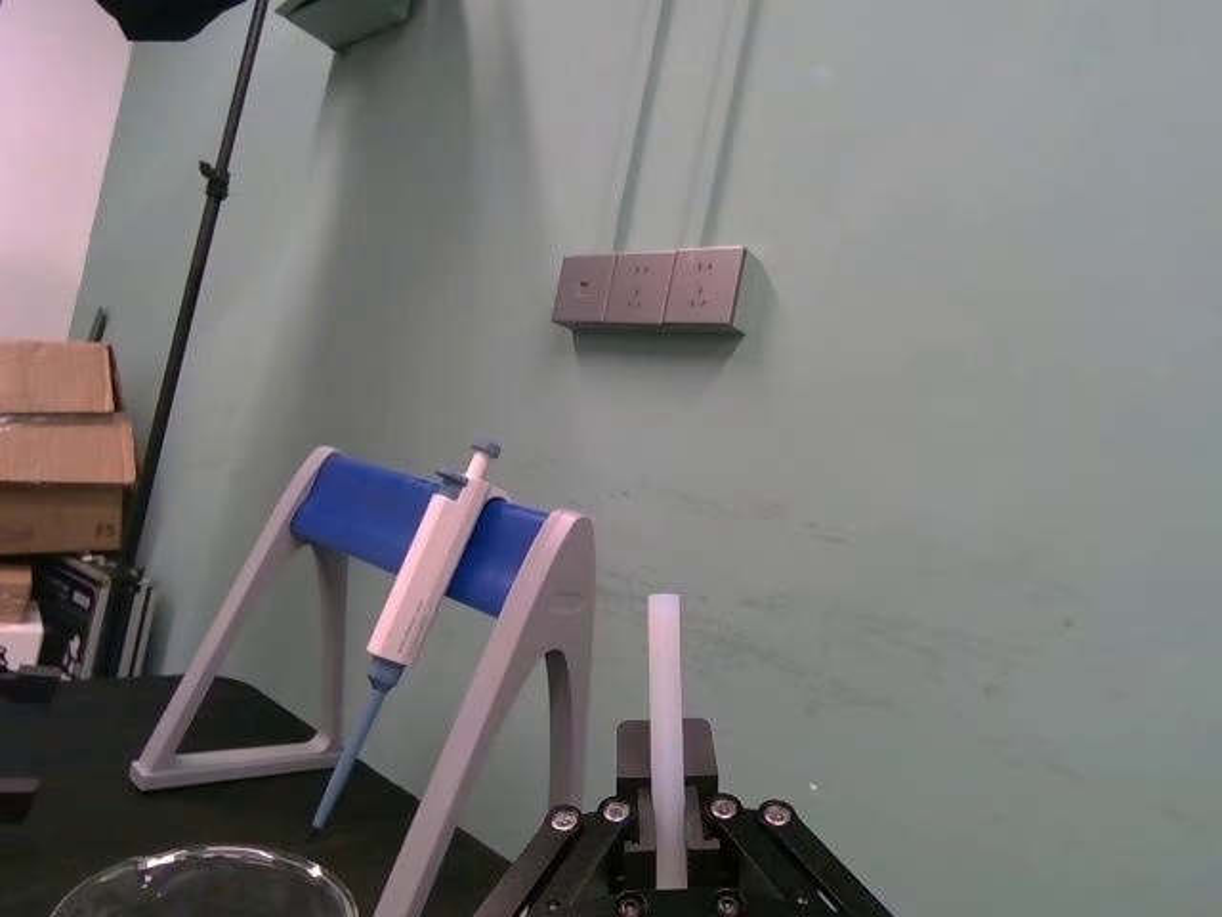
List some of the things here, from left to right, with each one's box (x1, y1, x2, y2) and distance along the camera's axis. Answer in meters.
1. cardboard box: [0, 340, 137, 554], 1.607 m
2. cardboard box: [0, 565, 32, 623], 1.509 m
3. cardboard box: [0, 602, 44, 671], 1.471 m
4. black light stand: [101, 0, 269, 644], 1.055 m
5. blue and gray pipette stand: [130, 449, 594, 917], 0.430 m
6. white pipette: [311, 443, 500, 837], 0.458 m
7. wall power socket: [603, 250, 676, 327], 0.870 m
8. wall power socket: [664, 246, 748, 332], 0.812 m

